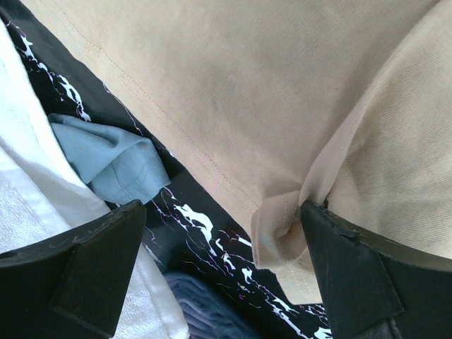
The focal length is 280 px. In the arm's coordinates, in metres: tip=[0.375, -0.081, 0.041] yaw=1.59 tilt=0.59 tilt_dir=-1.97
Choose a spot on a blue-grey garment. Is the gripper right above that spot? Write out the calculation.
Blue-grey garment: at (118, 162)
Going straight down, the gripper lands at: (248, 179)
Offset right in the picture: about -0.121 m
Offset up in the picture: about -0.030 m, ignoring height (the point only appears above the landing spot because of the viewpoint)
Picture right, in the arm's axes = (cos(yaw), sin(yaw)) = (cos(1.59), sin(1.59)) = (-0.019, 1.000)
Picture up, in the arm's axes = (-sin(yaw), cos(yaw)) = (-1.000, -0.019)
Move = offset right * picture right + offset up * picture up = -0.121 * (-0.019, 1.000) + (-0.030) * (-1.000, -0.019) = (0.032, -0.120) m
New position = tip + move = (0.375, -0.081) + (0.032, -0.120) = (0.407, -0.201) m
Distance to move = sqrt(0.032^2 + (-0.120)^2) = 0.124 m
Lined up (within 0.02 m)? 0.124 >= 0.02, so no
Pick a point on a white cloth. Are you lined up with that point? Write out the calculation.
White cloth: at (46, 200)
Going straight down, the gripper lands at: (248, 179)
Offset right in the picture: about -0.162 m
Offset up in the picture: about -0.056 m
Picture right, in the arm's axes = (cos(yaw), sin(yaw)) = (cos(1.59), sin(1.59)) = (-0.019, 1.000)
Picture up, in the arm's axes = (-sin(yaw), cos(yaw)) = (-1.000, -0.019)
Move = offset right * picture right + offset up * picture up = -0.162 * (-0.019, 1.000) + (-0.056) * (-1.000, -0.019) = (0.059, -0.161) m
New position = tip + move = (0.375, -0.081) + (0.059, -0.161) = (0.434, -0.242) m
Distance to move = sqrt(0.059^2 + (-0.161)^2) = 0.171 m
Lined up (within 0.02 m)? 0.171 >= 0.02, so no
